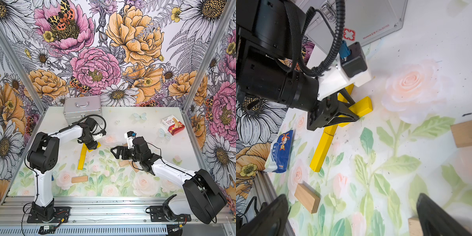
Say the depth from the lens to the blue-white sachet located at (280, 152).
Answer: 455 mm
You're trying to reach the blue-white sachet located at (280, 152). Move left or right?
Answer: Left
